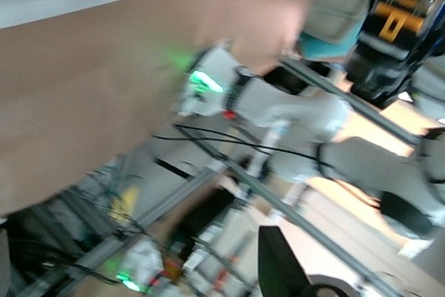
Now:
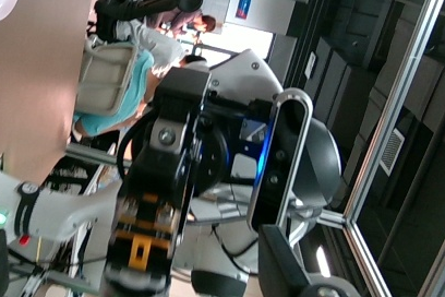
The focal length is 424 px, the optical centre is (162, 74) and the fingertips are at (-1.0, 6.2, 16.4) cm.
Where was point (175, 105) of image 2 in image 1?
out of view
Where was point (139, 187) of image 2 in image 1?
out of view
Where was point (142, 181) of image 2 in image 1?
out of view
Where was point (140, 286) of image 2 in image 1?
[385, 50]
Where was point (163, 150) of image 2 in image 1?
out of view
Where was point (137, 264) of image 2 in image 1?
[387, 36]
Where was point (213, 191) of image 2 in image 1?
out of view
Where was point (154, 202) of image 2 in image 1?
out of view
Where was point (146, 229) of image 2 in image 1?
[406, 6]
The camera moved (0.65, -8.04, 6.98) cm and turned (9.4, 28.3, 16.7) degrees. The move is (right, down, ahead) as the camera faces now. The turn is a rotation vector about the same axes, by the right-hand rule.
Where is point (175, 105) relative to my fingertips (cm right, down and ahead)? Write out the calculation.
Match in image 1: out of view, so can't triangulate
Depth ≈ 23.7 cm
Right of the camera = (x - centre x) × depth / focal length = (175 - 162) × 23.7 / 424 = 0.7 cm
Down from the camera = (y - centre y) × depth / focal length = (105 - 74) × 23.7 / 424 = 1.7 cm
Offset = (right, down, depth) - fingertips = (0.7, 1.7, 23.7) - (-1.0, 6.2, 16.4) = (1.7, -4.5, 7.3) cm
Between the fingers? no
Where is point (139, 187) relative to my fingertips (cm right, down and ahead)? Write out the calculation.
Match in image 1: out of view, so can't triangulate
Depth ≈ 20.0 cm
Right of the camera = (x - centre x) × depth / focal length = (139 - 162) × 20.0 / 424 = -1.1 cm
Down from the camera = (y - centre y) × depth / focal length = (187 - 74) × 20.0 / 424 = 5.3 cm
Offset = (right, down, depth) - fingertips = (-1.1, 5.3, 20.0) - (-1.0, 6.2, 16.4) = (-0.1, -0.9, 3.6) cm
Between the fingers? no
